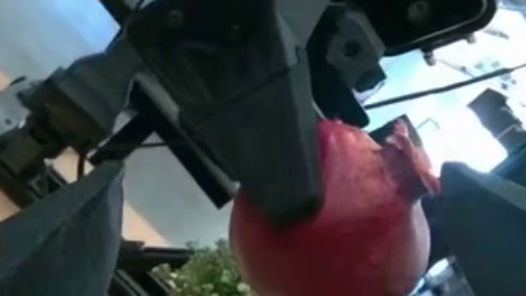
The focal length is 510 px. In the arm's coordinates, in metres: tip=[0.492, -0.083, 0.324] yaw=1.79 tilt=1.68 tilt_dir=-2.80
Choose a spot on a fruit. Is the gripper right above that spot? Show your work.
Fruit: at (330, 228)
Where the gripper would land: (279, 180)
Error right in the picture ≈ 0.013 m
Error up in the picture ≈ -0.004 m
Picture right, in the arm's axes = (cos(yaw), sin(yaw)) = (cos(1.79), sin(1.79)) = (-0.217, 0.976)
Picture up, in the arm's axes = (-sin(yaw), cos(yaw)) = (-0.976, -0.217)
Move = error right × picture right + error up × picture up = 0.013 × (-0.217, 0.976) + (-0.004) × (-0.976, -0.217) = (0.001, 0.014) m
Target = tip + move = (0.492, -0.083) + (0.001, 0.014) = (0.493, -0.069) m
Distance to move = √(0.001² + 0.014²) = 0.014 m
Lined up (within 0.02 m)? 0.014 < 0.02, so yes
